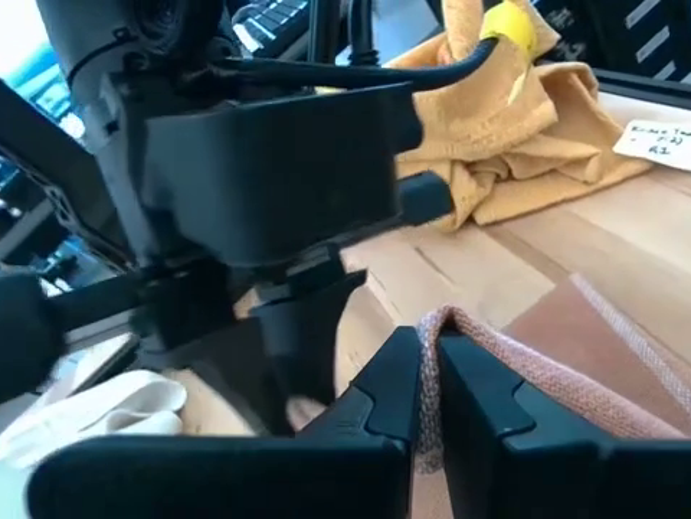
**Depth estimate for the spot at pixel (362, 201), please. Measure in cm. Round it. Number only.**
12

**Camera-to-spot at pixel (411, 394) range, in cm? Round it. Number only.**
7

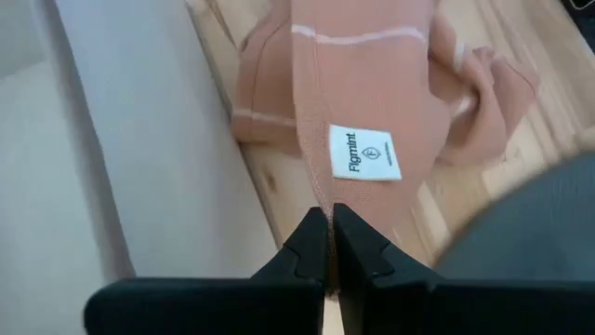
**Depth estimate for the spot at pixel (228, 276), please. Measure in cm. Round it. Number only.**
28

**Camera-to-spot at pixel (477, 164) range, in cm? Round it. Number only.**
26

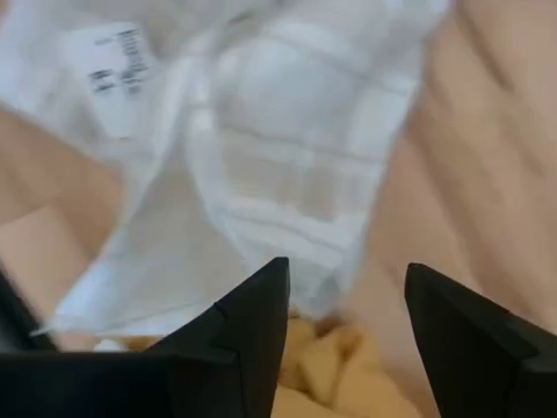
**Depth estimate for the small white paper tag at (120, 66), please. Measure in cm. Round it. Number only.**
21

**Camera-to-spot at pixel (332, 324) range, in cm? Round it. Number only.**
22

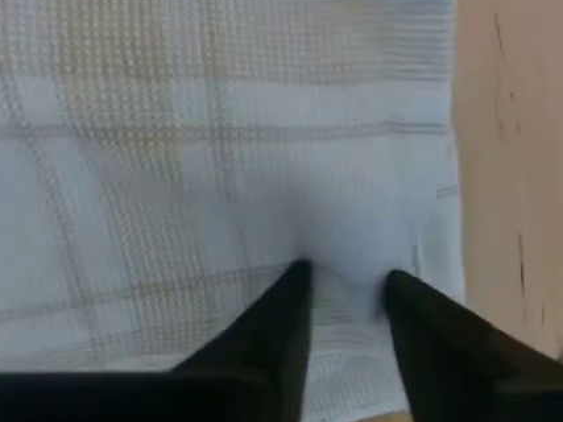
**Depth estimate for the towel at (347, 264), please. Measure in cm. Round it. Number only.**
11

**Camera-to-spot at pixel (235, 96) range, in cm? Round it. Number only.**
10

